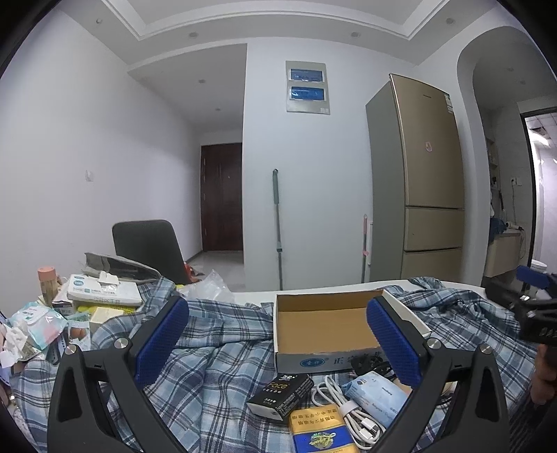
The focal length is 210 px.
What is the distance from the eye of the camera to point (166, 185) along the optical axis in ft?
8.692

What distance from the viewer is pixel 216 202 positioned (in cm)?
407.4

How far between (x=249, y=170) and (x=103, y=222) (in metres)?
1.379

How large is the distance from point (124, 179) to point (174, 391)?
221.6 cm

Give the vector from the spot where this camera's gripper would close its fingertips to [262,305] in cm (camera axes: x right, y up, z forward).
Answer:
(-3.4, -11.9, 32.1)

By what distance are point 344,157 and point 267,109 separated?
2.208 ft

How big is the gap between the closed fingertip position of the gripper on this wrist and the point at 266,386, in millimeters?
161

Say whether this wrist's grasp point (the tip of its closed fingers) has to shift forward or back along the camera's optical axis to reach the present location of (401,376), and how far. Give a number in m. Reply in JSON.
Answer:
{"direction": "back", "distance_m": 0.065}

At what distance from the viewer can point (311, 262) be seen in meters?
1.528

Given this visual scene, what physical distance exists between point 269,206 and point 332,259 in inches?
23.46

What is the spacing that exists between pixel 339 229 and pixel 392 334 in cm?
148.3

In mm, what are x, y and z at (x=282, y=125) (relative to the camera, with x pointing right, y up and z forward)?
(30, 797, 1409)

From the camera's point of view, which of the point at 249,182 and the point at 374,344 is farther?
the point at 249,182

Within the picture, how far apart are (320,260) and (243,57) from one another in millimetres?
2010

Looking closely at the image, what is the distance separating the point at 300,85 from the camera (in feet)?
4.443

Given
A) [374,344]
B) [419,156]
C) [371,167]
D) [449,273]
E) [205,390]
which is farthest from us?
[371,167]

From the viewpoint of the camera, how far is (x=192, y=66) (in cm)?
155.8

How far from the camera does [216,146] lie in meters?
3.939

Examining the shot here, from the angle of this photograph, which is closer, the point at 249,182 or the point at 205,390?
the point at 205,390

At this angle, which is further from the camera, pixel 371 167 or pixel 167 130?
pixel 167 130

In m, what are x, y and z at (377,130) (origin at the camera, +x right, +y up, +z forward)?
(0.691, 0.730, 1.255)

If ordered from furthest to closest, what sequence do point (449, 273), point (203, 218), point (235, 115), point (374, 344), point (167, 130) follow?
point (203, 218)
point (235, 115)
point (167, 130)
point (449, 273)
point (374, 344)

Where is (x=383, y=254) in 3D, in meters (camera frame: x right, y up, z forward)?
(0.709, -0.130, 1.320)

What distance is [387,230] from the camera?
4.143 ft

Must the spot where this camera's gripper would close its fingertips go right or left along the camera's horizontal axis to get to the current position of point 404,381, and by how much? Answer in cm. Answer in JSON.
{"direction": "right", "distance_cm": 5.3}

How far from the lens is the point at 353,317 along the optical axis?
0.387 meters

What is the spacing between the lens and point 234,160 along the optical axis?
13.012 feet
